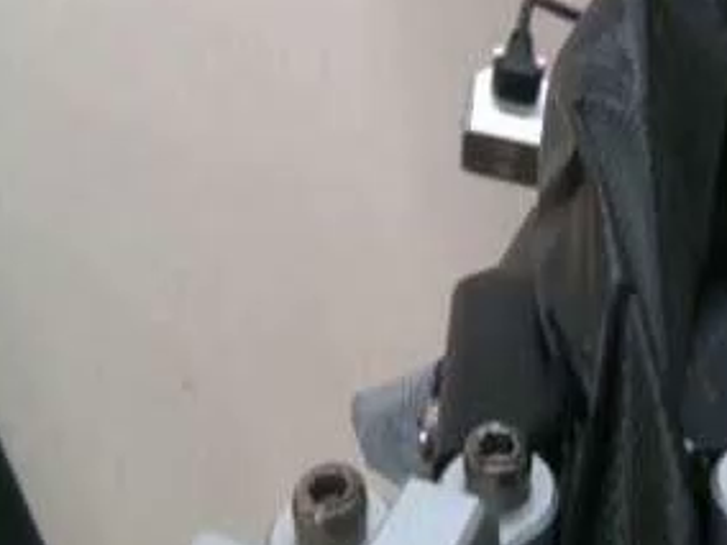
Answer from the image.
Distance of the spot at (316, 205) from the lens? approx. 597 millimeters
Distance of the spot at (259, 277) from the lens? approx. 554 millimeters
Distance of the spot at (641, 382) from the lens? approx. 96 millimeters
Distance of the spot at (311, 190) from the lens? approx. 596 millimeters
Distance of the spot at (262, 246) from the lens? approx. 558 millimeters
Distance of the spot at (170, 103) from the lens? approx. 530 millimeters
